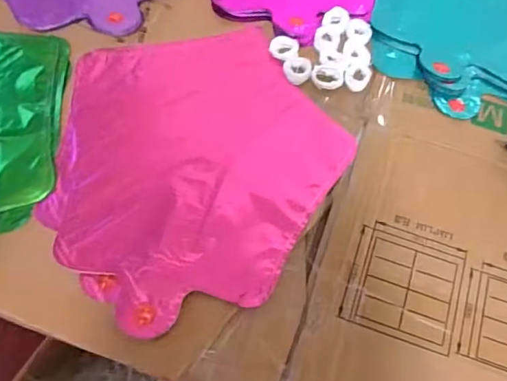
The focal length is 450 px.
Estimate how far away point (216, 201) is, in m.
0.368
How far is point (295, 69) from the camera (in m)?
0.408
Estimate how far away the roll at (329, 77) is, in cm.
41.5
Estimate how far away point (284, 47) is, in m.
0.417
